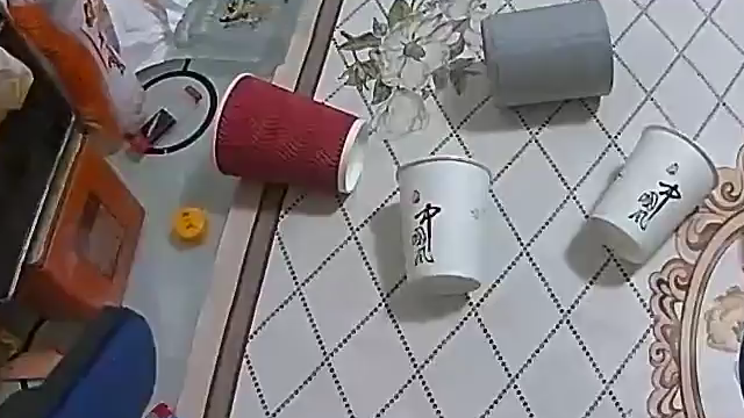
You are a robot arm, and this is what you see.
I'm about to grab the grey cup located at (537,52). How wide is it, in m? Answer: 0.106
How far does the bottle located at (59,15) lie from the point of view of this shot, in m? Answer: 0.517
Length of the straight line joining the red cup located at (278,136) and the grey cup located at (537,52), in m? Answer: 0.219
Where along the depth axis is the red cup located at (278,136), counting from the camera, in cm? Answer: 55.1
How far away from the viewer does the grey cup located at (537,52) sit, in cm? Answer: 58.1
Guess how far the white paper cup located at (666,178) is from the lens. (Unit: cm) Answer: 51.1
